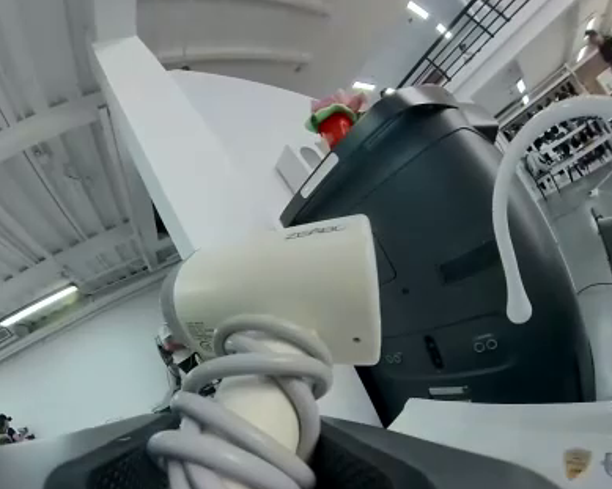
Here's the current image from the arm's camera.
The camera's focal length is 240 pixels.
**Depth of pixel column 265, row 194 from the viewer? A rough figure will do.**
205 cm

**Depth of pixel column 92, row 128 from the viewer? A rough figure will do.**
135 cm

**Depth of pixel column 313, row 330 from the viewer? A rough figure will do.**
9 cm

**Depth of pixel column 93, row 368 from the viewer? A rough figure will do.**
243 cm

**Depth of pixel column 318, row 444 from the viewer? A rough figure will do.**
7 cm

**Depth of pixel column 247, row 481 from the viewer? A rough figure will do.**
5 cm

